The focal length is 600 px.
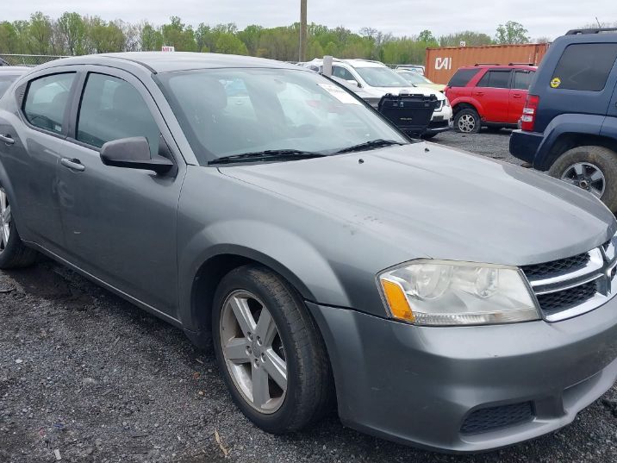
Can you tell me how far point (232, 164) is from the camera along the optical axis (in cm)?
284

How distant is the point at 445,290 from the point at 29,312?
9.74 feet

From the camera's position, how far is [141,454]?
2.50 m

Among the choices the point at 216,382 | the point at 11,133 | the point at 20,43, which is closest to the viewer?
the point at 216,382

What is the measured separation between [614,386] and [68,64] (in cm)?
371

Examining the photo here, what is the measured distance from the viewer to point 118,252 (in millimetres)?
3190

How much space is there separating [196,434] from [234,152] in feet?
4.36

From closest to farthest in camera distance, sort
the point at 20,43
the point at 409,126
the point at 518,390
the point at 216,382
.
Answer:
the point at 518,390 < the point at 216,382 < the point at 409,126 < the point at 20,43

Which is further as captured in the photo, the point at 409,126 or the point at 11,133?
the point at 409,126

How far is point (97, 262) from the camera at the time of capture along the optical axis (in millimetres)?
3411

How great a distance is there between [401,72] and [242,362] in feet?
50.0

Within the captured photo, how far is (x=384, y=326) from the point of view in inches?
81.9

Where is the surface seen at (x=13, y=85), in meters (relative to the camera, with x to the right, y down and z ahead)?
(-2.20, -1.09, 4.44)

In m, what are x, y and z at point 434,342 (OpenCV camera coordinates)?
(0.42, 0.37, 2.02)

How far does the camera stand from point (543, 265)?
2231 mm

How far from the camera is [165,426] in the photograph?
2702 millimetres

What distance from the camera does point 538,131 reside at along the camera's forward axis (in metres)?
6.70

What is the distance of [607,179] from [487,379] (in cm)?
484

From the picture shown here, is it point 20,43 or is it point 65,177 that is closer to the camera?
point 65,177

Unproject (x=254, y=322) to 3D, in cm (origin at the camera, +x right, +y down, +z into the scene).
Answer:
(-23, 39, 259)

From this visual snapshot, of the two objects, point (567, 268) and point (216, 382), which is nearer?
point (567, 268)

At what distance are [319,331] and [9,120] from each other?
3.10 metres

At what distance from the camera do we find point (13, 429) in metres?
2.64
